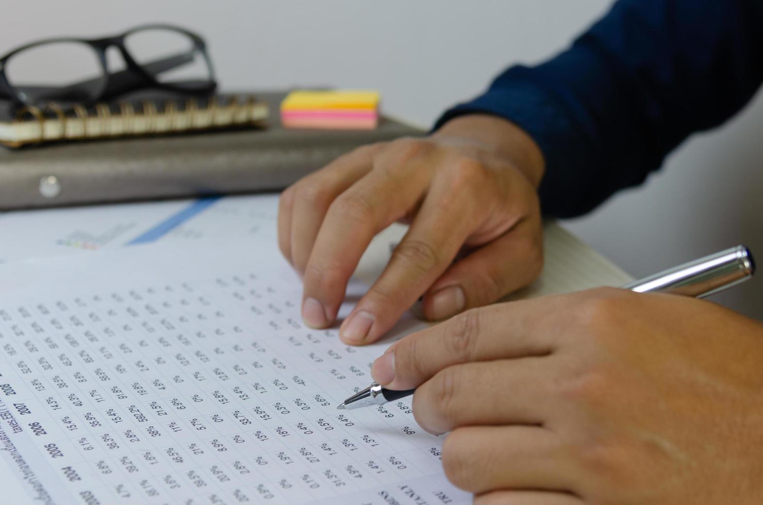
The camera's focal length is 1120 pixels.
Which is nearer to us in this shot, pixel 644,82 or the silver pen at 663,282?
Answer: The silver pen at 663,282.
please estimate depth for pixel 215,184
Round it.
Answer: About 45 centimetres.
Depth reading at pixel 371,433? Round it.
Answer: About 31 centimetres.
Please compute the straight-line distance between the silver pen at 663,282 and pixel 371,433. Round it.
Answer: About 10 centimetres.
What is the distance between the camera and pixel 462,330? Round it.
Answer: About 31 centimetres.
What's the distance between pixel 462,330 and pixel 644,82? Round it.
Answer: About 22 centimetres.
